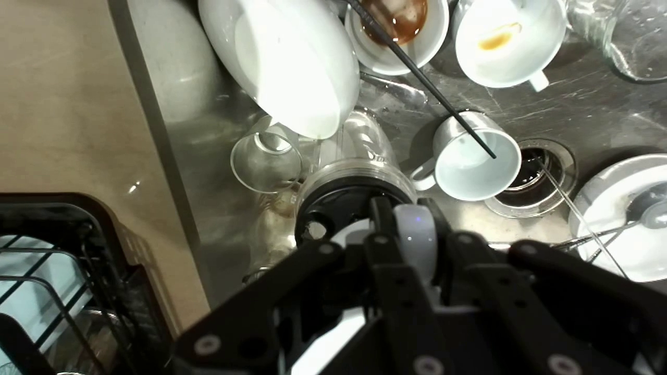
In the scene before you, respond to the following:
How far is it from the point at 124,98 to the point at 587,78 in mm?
446

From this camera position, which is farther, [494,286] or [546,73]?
[546,73]

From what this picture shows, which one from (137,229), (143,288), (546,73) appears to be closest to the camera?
(137,229)

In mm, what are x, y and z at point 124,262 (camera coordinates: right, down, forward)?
(-185, 64, 333)

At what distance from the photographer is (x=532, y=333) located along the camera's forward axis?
0.079m

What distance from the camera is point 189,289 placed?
0.355 meters

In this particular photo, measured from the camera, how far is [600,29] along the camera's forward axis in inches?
15.04

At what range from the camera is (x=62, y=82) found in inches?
10.02

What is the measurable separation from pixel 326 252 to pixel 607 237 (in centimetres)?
47.1

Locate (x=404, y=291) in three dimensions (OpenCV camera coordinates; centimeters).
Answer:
(1.6, 2.5, 9.2)

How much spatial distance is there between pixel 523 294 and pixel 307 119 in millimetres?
306

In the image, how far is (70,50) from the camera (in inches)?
9.55

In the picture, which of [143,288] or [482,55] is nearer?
[143,288]

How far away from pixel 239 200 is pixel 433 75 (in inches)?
10.31

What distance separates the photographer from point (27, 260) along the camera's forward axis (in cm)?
28.7

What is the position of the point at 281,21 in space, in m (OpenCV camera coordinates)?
(-0.041, -0.127, 0.291)

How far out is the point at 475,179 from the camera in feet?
1.388

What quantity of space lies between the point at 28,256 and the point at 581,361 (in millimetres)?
354

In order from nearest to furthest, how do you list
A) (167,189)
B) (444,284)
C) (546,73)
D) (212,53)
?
(444,284) → (167,189) → (212,53) → (546,73)

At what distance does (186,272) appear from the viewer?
34.4 centimetres

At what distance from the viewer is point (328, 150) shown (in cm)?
34.6

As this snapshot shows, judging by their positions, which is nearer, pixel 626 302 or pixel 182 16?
pixel 626 302

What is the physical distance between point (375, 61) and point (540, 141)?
242mm
